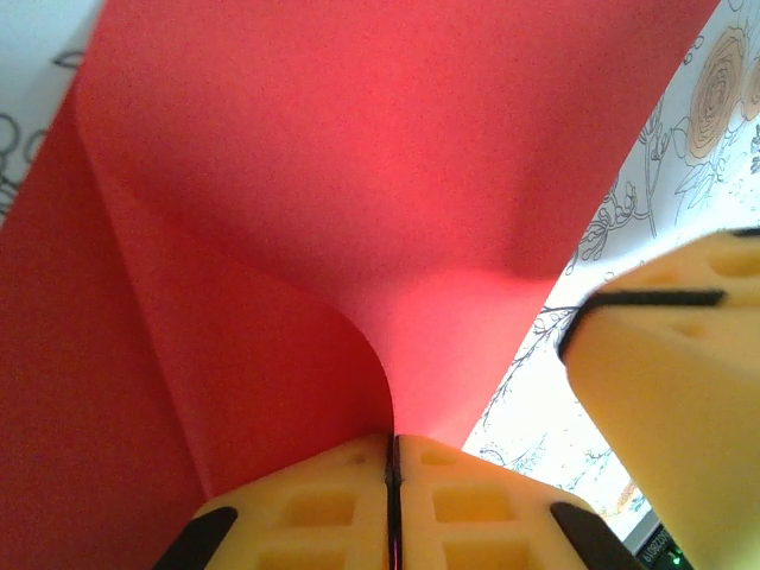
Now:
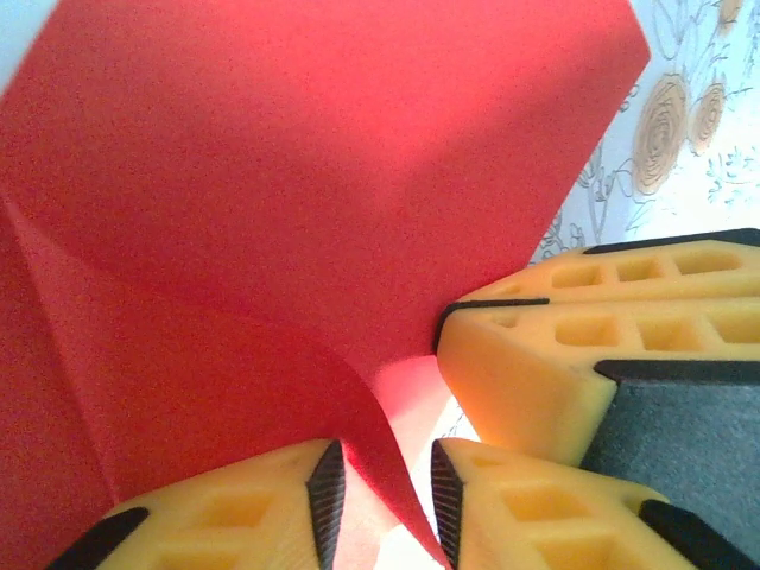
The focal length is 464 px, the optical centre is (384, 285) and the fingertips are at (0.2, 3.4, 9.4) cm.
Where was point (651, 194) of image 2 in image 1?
[701, 157]
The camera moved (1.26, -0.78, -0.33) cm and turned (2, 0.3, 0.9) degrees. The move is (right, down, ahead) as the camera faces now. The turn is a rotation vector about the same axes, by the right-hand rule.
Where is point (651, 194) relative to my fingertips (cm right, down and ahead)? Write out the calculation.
Match in image 1: (701, 157)
Lens distortion: small
Without the rotation = (701, 157) rotated by (-2, -0.3, -0.9) degrees = (693, 170)
Parallax in x = 693 - 651 = 42 px
Pixels from centre = 693 - 384 = 309 px
Depth = (focal length * move right - pixels from centre * move ahead) / parallax = (464 * 1.26 - 309 * (-0.33)) / 42 = (584.64 - (-101.97)) / 42 = 686.61 / 42 = 16.3 cm
Right of the camera ~ 9.5 cm
Down from the camera ~ -3.3 cm
From the fingertips = (right, down, depth) - fingertips = (9.5, -3.3, 16.3) - (0.2, 3.4, 9.4) = (9.3, -6.7, 6.9) cm
Between the fingers? no
